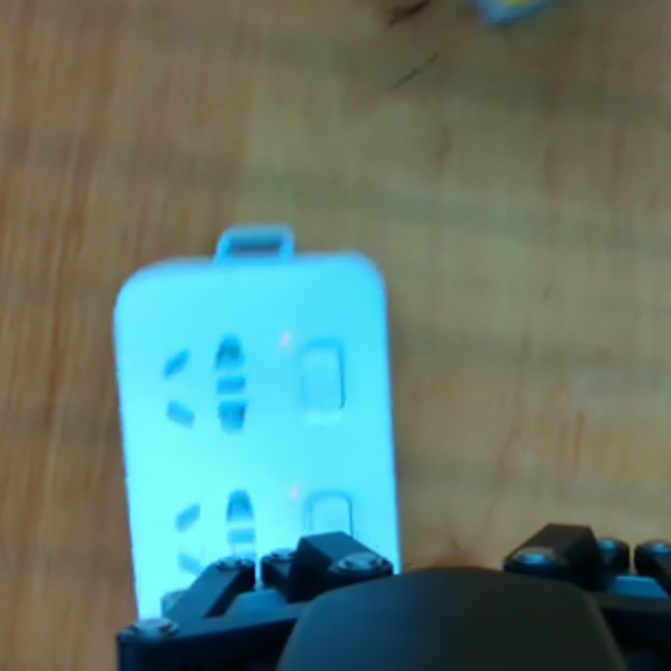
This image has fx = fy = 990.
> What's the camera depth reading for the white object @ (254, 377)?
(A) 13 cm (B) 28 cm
B
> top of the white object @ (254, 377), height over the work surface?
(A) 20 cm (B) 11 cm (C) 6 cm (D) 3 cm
D
